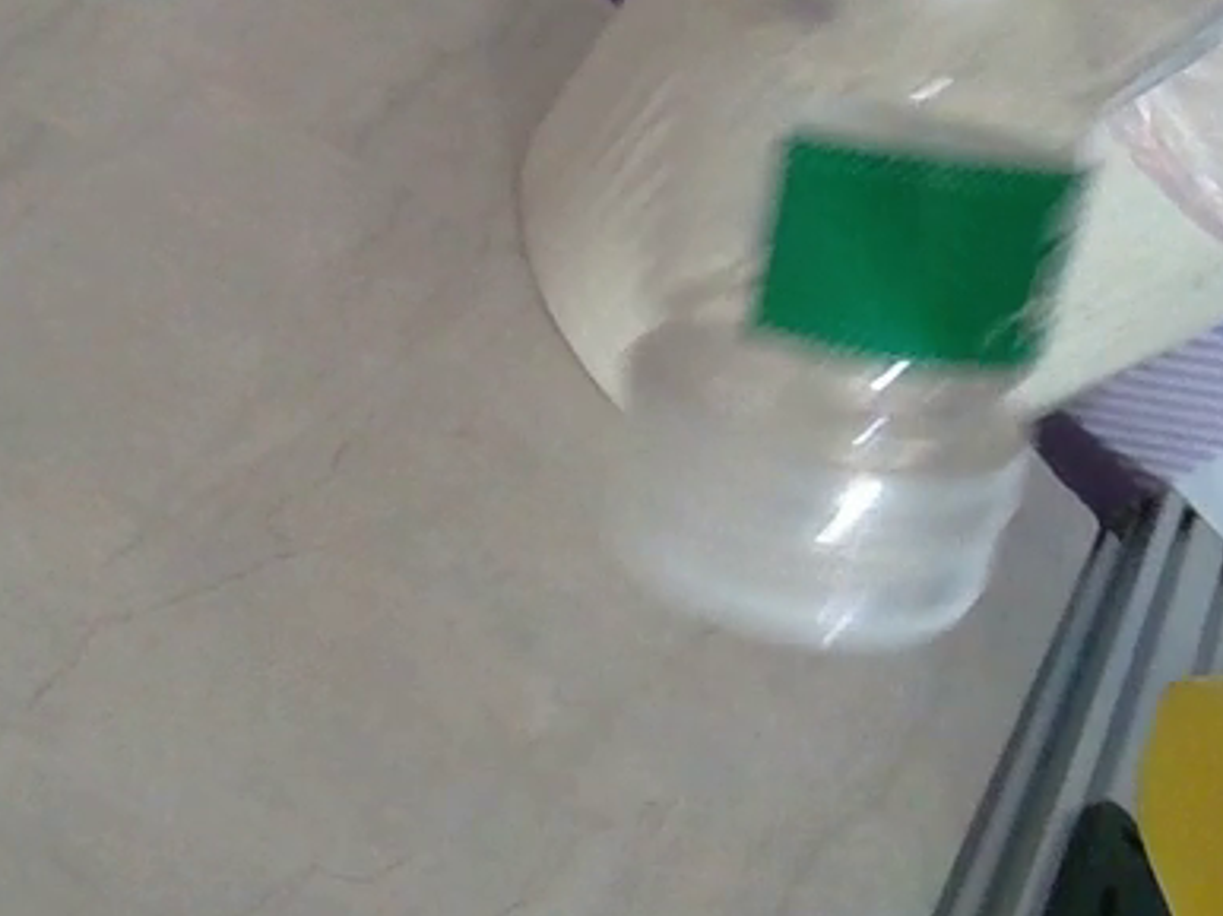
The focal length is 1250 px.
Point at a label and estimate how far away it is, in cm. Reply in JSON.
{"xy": [907, 258], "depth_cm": 10.6}
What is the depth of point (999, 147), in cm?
10.5
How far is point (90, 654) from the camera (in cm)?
32.7
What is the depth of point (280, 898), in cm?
31.7
